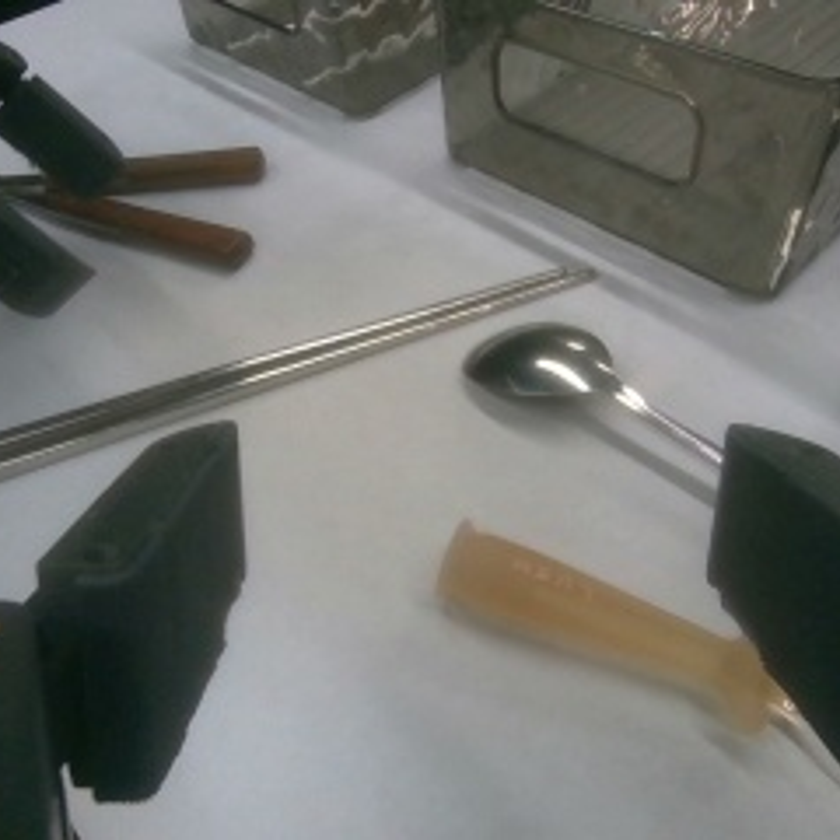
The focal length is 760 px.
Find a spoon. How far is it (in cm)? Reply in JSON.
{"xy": [540, 362], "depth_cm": 23.6}
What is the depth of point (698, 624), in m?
0.185
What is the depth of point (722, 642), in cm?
17.3
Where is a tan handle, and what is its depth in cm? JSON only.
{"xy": [509, 586], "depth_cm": 18.1}
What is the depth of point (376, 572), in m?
0.204
